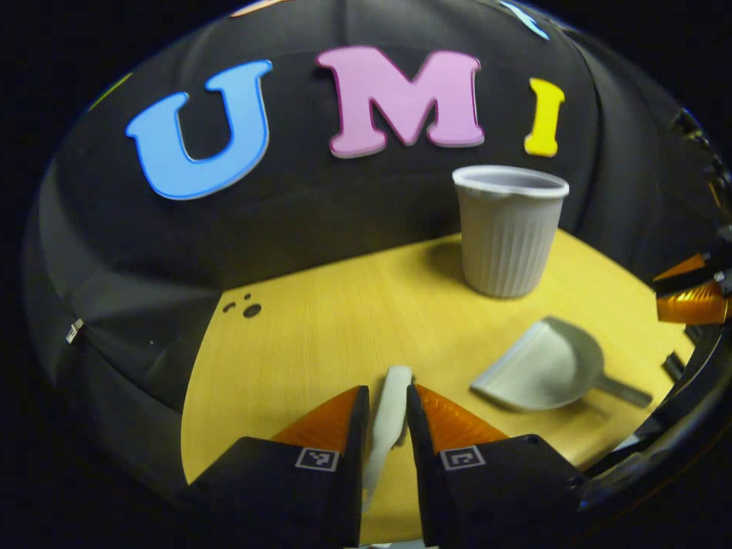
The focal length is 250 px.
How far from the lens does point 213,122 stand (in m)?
0.26

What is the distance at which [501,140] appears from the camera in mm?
377

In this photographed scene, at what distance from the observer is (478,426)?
75 mm

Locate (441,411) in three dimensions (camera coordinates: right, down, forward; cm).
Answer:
(3.4, 7.2, 9.3)

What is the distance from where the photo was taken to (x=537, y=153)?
38.0 centimetres

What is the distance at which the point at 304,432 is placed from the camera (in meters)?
0.08

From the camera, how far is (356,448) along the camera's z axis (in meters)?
0.07

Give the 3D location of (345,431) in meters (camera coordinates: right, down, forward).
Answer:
(-0.010, 0.074, 0.081)

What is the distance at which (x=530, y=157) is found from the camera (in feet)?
1.28

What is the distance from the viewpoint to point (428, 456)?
2.44 inches

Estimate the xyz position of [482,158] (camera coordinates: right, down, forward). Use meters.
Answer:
(0.231, -0.271, 0.403)

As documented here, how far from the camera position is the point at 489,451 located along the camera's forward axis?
0.176 feet
